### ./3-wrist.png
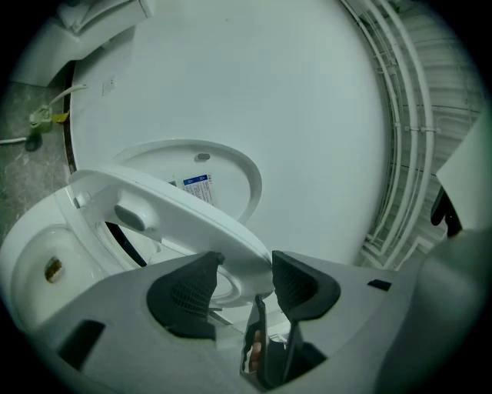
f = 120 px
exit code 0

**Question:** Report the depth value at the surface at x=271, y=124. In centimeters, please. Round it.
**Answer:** 42 centimeters

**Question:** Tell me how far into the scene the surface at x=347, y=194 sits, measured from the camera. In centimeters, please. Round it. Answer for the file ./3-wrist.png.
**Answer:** 75 centimeters

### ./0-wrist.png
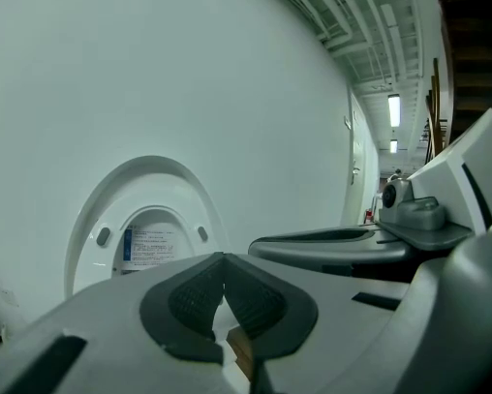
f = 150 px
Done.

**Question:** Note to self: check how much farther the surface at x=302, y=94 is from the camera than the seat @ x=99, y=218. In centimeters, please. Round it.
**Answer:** 56 centimeters

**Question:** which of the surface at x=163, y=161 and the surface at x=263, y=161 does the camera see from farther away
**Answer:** The surface at x=263, y=161

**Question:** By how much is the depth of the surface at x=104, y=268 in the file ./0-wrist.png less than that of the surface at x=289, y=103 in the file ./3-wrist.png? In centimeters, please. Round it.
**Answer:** 17 centimeters

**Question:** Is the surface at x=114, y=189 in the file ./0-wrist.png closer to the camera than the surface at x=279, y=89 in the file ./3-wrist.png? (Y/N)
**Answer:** Y

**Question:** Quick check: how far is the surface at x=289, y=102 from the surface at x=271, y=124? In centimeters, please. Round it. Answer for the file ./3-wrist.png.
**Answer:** 15 centimeters

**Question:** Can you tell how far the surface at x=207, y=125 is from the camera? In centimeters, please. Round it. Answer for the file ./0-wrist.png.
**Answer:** 43 centimeters

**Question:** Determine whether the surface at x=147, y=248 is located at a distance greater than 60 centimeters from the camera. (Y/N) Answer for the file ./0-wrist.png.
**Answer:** N

